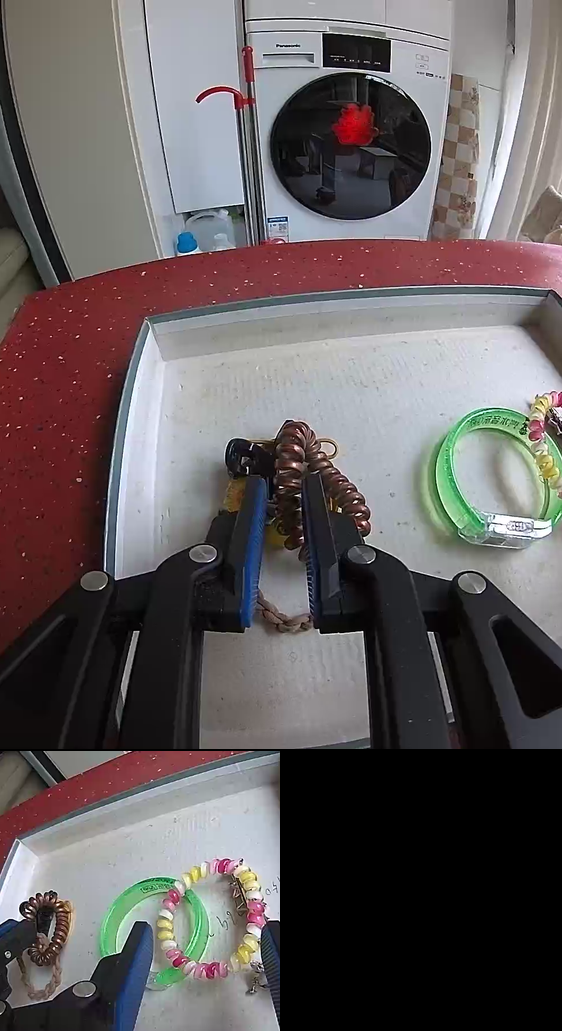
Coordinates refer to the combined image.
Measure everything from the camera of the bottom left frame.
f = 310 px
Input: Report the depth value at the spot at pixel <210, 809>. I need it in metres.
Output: 0.24 metres
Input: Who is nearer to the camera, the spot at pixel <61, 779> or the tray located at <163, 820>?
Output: the tray located at <163, 820>
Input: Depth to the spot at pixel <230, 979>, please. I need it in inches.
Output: 7 inches
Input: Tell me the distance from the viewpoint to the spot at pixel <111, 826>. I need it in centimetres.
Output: 29 centimetres
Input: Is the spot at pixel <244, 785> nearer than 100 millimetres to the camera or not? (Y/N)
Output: N
